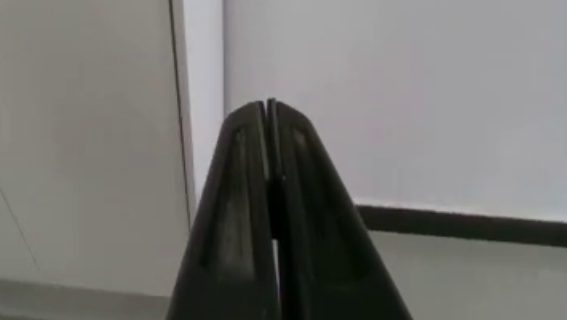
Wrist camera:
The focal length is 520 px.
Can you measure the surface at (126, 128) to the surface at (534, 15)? 59.9 cm
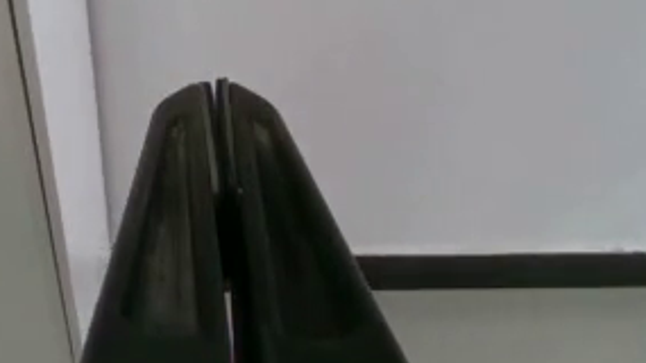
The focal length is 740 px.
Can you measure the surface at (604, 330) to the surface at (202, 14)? 74.1 cm
